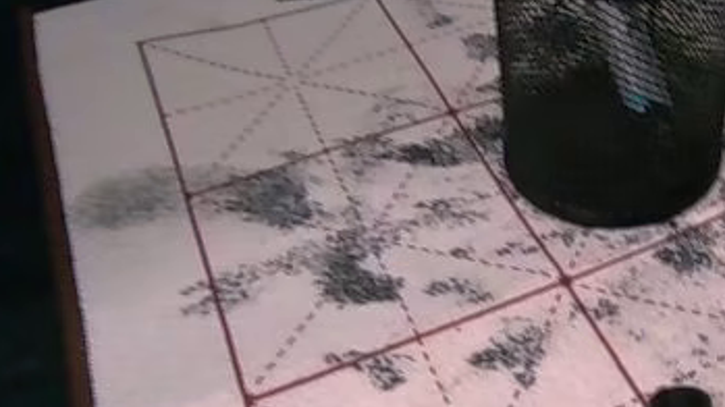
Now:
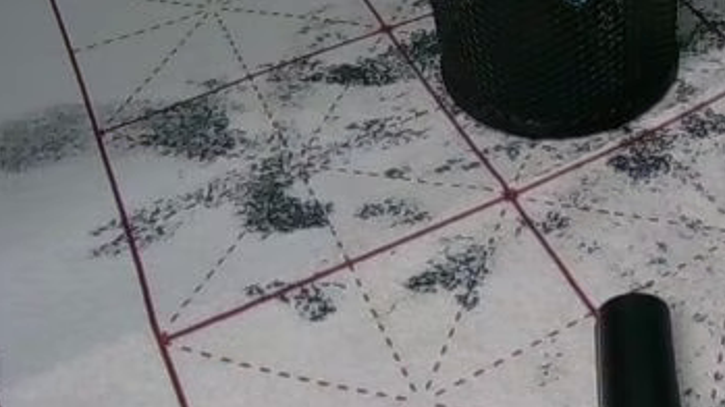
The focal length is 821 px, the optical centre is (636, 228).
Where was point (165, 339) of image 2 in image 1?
[250, 399]
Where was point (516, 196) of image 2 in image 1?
[570, 282]
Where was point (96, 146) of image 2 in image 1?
[185, 208]
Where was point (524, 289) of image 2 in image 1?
[577, 372]
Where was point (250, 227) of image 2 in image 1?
[327, 296]
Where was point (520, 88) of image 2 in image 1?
[580, 183]
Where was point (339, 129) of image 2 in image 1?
[408, 207]
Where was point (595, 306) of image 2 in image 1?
[641, 392]
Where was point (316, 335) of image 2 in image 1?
[387, 404]
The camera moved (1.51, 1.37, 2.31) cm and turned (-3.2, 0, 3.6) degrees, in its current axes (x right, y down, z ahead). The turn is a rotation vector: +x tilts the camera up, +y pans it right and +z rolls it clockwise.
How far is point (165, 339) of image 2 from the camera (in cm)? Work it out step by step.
Same point in image 1: (250, 399)
Lens distortion: small
Without the rotation = (250, 399) rotated by (3.2, 0, -3.6) degrees = (264, 375)
Disparity in x = 264 - 165 = 99 px
Pixels from centre = 264 - 636 = -372 px
Depth = (focal length · move right - pixels from centre · move ahead) / disparity = (821 · 1.51 - (-372) · 2.31) / 99 = (1239.71 - (-859.32)) / 99 = 2099.03 / 99 = 21.2 cm
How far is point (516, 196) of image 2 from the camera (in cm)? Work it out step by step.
Same point in image 1: (570, 282)
Lens distortion: small
Without the rotation = (570, 282) rotated by (3.2, 0, -3.6) degrees = (572, 240)
Disparity in x = 572 - 516 = 56 px
Pixels from centre = 572 - 636 = -64 px
Depth = (focal length · move right - pixels from centre · move ahead) / disparity = (821 · 1.51 - (-64) · 2.31) / 56 = (1239.71 - (-147.84)) / 56 = 1387.55 / 56 = 24.8 cm
